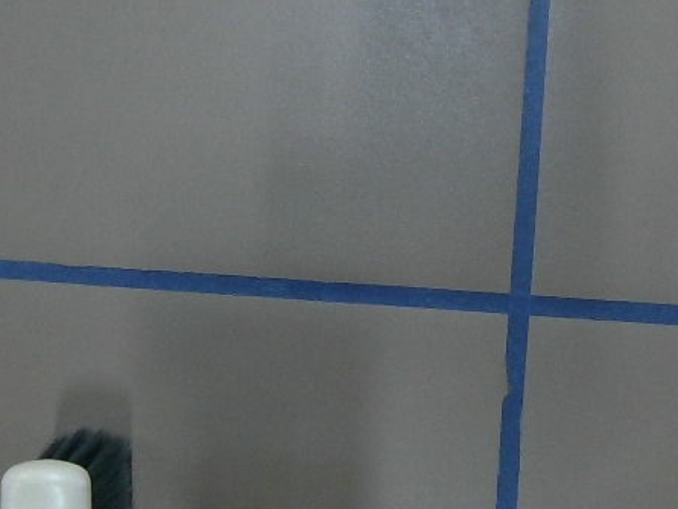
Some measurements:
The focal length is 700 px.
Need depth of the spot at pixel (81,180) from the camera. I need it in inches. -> 14.4
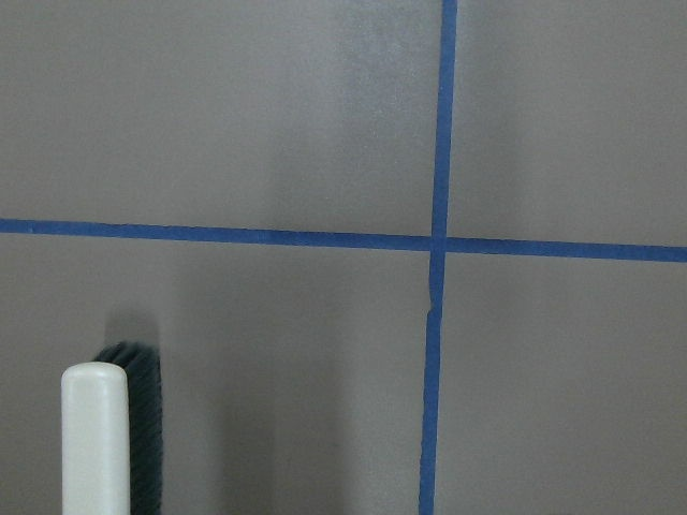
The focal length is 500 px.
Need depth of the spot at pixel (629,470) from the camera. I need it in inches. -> 12.7
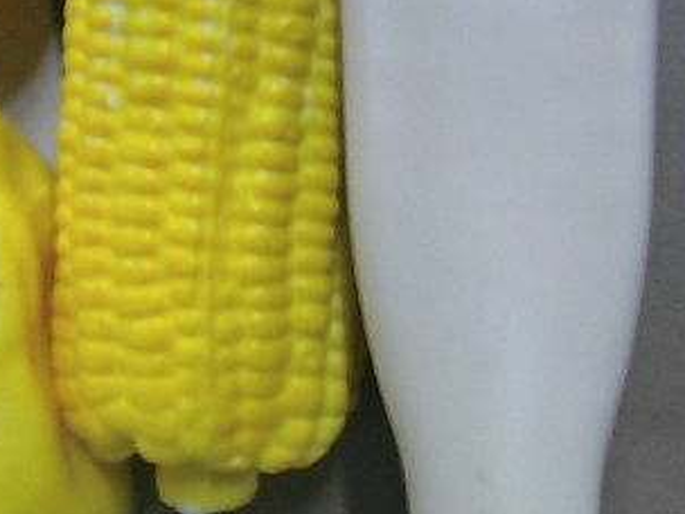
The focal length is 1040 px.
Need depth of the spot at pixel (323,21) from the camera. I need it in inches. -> 5.7
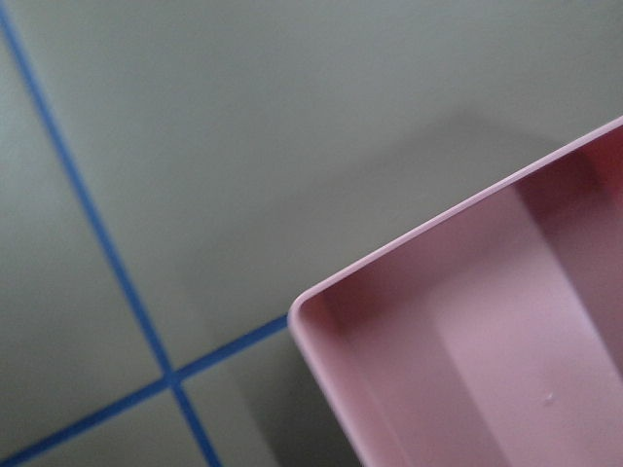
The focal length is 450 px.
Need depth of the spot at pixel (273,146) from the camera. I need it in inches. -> 13.7
